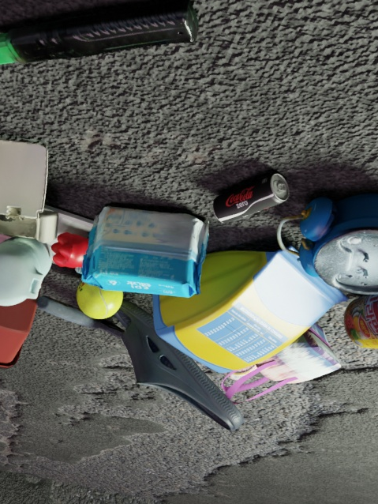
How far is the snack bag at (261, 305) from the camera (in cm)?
93.6
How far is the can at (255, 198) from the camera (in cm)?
76.7
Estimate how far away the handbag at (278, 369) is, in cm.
106.5
